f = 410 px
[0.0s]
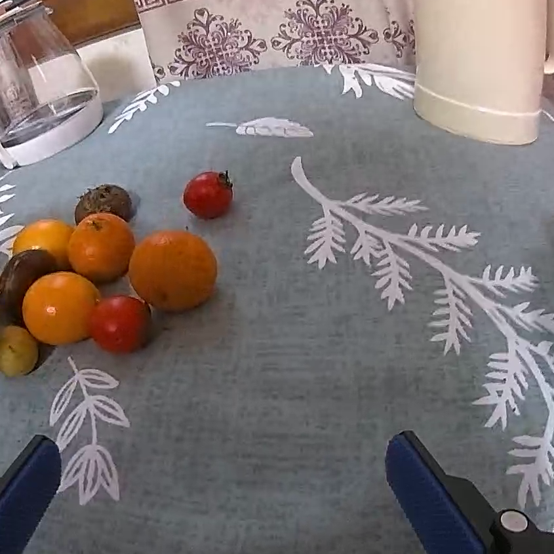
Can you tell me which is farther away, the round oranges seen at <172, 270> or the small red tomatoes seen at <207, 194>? the small red tomatoes
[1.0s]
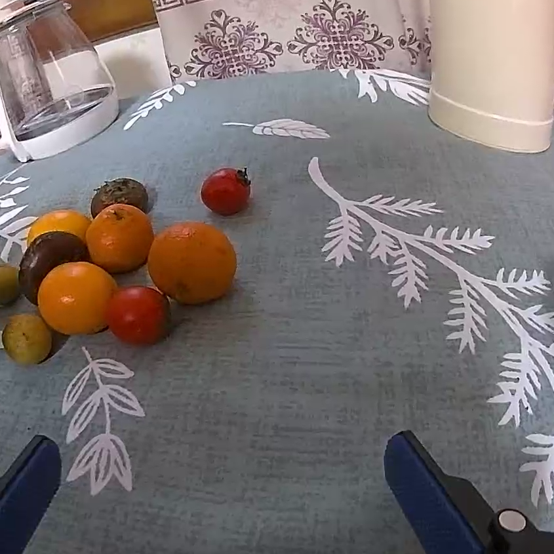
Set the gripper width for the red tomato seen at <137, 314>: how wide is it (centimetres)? around 2.9 centimeters
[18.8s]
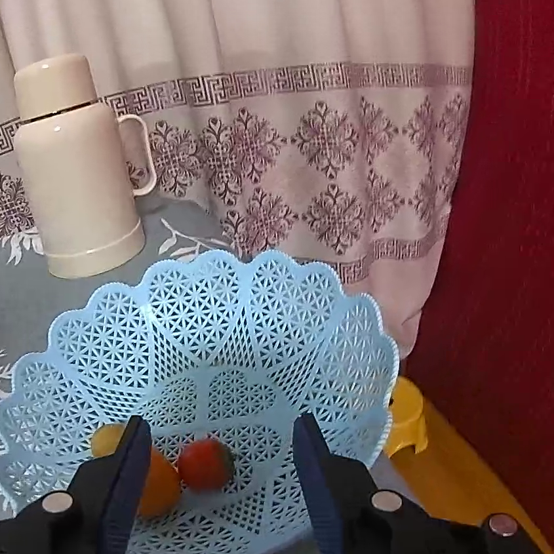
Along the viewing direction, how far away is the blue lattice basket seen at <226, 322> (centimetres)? around 28.3 centimeters
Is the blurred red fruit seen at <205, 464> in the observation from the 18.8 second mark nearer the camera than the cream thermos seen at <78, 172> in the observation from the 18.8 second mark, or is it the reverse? the blurred red fruit
